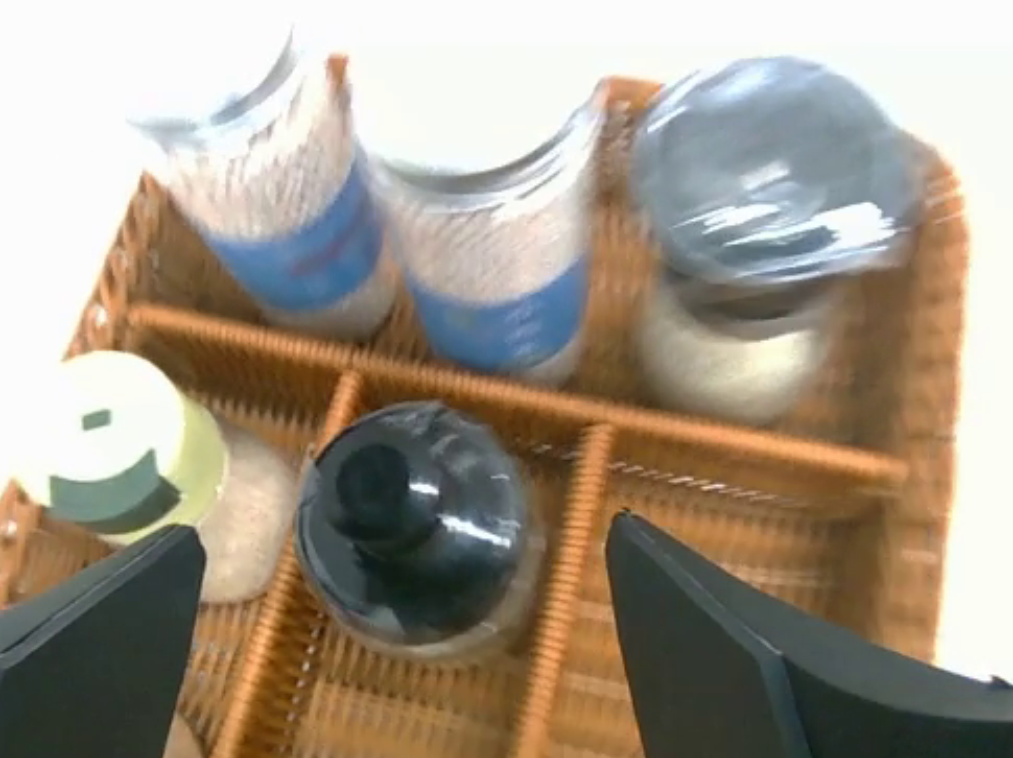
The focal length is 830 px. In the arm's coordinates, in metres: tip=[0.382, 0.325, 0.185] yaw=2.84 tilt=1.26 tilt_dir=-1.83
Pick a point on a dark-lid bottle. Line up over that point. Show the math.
Dark-lid bottle: at (771, 176)
Going straight down, the gripper lands at: (434, 582)
Offset right in the picture ~ 0.082 m
Offset up in the picture ~ 0.085 m
Picture right, in the arm's axes = (cos(yaw), sin(yaw)) = (cos(2.84), sin(2.84)) = (-0.955, 0.297)
Picture up, in the arm's axes = (-sin(yaw), cos(yaw)) = (-0.297, -0.955)
Move = offset right * picture right + offset up * picture up = 0.082 * (-0.955, 0.297) + 0.085 * (-0.297, -0.955) = (-0.104, -0.057) m
Target = tip + move = (0.382, 0.325) + (-0.104, -0.057) = (0.278, 0.268) m
Length of the move = sqrt((-0.104)**2 + (-0.057)**2) = 0.119 m
Lined up before moving (within 0.02 m)? 0.119 >= 0.02, so no
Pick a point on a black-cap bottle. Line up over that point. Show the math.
Black-cap bottle: at (416, 523)
Going straight down, the gripper lands at: (434, 582)
Offset right in the picture ~ 0.000 m
Offset up in the picture ~ 0.008 m
Picture right, in the arm's axes = (cos(yaw), sin(yaw)) = (cos(2.84), sin(2.84)) = (-0.955, 0.297)
Picture up, in the arm's axes = (-sin(yaw), cos(yaw)) = (-0.297, -0.955)
Move = offset right * picture right + offset up * picture up = 0.000 * (-0.955, 0.297) + 0.008 * (-0.297, -0.955) = (-0.002, -0.008) m
Target = tip + move = (0.382, 0.325) + (-0.002, -0.008) = (0.380, 0.317) m
Length of the move = sqrt((-0.002)**2 + (-0.008)**2) = 0.008 m
Lined up before moving (within 0.02 m)? 0.008 < 0.02, so yes
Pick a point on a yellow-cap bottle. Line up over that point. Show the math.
Yellow-cap bottle: at (120, 464)
Going straight down, the gripper lands at: (434, 582)
Offset right in the picture ~ -0.082 m
Offset up in the picture ~ 0.036 m
Picture right, in the arm's axes = (cos(yaw), sin(yaw)) = (cos(2.84), sin(2.84)) = (-0.955, 0.297)
Picture up, in the arm's axes = (-sin(yaw), cos(yaw)) = (-0.297, -0.955)
Move = offset right * picture right + offset up * picture up = -0.082 * (-0.955, 0.297) + 0.036 * (-0.297, -0.955) = (0.068, -0.059) m
Target = tip + move = (0.382, 0.325) + (0.068, -0.059) = (0.450, 0.266) m
Length of the move = sqrt(0.068**2 + (-0.059)**2) = 0.090 m
Lined up before moving (within 0.02 m)? 0.090 >= 0.02, so no
